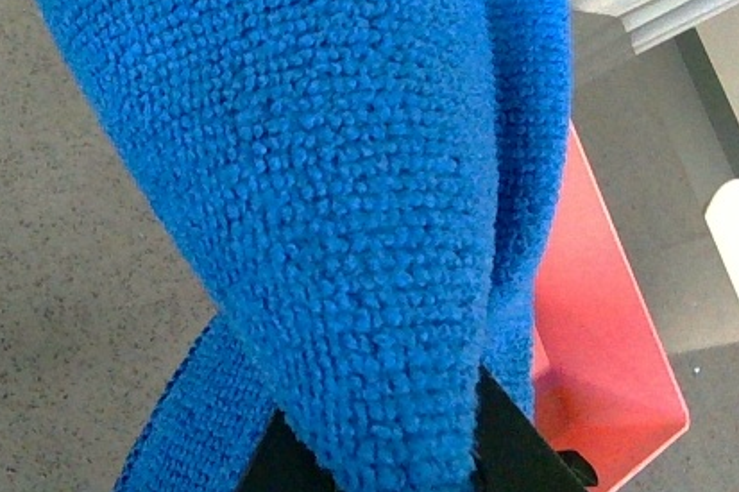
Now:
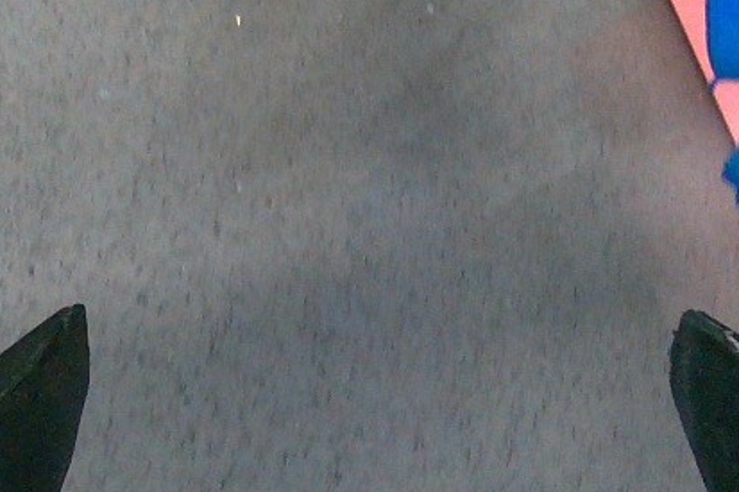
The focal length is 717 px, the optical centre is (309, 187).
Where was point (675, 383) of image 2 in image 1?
on the gripper
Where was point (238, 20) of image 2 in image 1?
out of view
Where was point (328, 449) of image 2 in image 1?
out of view
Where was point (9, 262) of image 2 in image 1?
out of view
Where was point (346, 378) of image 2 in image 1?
out of view
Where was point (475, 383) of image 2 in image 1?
out of view
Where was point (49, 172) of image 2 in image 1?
out of view
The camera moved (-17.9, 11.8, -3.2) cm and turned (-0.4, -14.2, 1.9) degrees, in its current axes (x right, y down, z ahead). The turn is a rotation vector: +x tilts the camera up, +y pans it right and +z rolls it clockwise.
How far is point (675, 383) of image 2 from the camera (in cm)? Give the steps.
Same point in image 1: it moves with the camera, so can't triangulate
Estimated depth ≈ 10.0 cm
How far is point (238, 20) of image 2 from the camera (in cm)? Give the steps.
Same point in image 1: out of view, so can't triangulate
Estimated depth ≈ 38.0 cm
